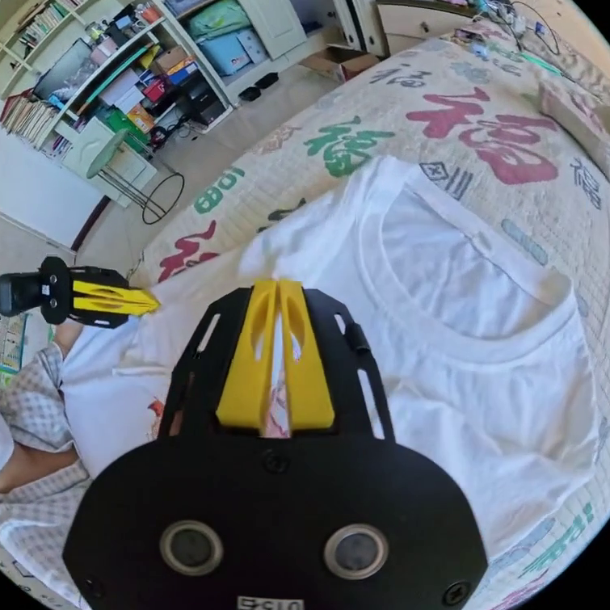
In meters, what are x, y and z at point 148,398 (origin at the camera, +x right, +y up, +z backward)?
(-0.210, -0.134, -0.251)

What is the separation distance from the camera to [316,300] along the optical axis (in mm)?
102

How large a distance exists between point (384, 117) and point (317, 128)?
0.365 feet

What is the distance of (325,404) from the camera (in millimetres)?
65

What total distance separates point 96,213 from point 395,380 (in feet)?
10.086

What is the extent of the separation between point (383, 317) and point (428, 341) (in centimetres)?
4.3

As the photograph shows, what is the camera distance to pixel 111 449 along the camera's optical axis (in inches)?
9.66

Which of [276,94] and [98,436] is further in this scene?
[276,94]

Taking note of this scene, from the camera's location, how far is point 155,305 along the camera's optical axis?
0.887 feet

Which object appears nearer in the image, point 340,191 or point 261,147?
point 340,191

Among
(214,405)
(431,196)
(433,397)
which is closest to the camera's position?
(214,405)

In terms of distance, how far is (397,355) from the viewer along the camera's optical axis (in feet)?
0.580

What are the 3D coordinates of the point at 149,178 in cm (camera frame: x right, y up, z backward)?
(-132.4, 107.5, -145.0)

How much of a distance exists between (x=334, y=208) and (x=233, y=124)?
5.699 feet

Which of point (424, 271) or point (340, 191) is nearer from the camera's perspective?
point (424, 271)

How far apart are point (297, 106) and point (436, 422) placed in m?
1.722

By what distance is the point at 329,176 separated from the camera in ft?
0.846

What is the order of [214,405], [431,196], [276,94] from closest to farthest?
[214,405], [431,196], [276,94]

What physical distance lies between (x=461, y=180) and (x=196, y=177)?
5.045ft

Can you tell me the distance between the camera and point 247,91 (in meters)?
1.306

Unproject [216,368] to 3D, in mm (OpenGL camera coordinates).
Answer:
(-29, -22, -71)

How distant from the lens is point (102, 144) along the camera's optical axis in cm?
95.7

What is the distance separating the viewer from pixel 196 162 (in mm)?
1289
